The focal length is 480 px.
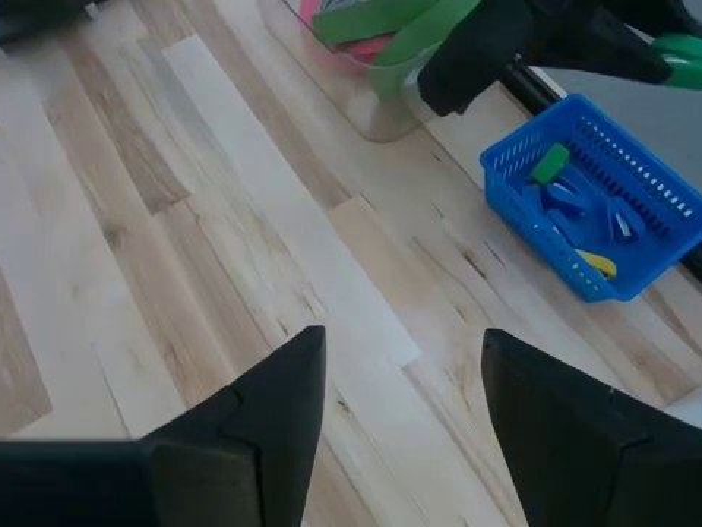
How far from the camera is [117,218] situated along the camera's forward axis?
43.1 centimetres

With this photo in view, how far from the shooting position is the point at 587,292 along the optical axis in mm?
361

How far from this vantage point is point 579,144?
1.346 feet

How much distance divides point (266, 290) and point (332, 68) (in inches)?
9.61

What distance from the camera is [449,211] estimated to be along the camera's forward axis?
419 millimetres

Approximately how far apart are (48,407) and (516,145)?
425 millimetres

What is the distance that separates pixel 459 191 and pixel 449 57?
205mm

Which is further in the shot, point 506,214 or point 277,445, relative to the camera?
point 506,214

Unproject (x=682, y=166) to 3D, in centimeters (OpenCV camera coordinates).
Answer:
(102.1, -30.0, 143.3)

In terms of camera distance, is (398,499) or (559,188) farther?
(559,188)

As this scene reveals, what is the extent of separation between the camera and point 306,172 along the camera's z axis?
44.2 cm

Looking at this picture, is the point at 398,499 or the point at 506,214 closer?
the point at 398,499

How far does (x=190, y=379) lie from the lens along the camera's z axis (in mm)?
371

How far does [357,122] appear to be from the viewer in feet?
1.50

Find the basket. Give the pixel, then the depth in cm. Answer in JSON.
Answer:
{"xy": [601, 214], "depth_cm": 40.4}

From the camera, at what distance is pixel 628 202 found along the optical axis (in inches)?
15.75

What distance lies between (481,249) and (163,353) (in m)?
0.28

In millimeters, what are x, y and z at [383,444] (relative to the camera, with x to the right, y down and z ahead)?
(24, 132, 346)
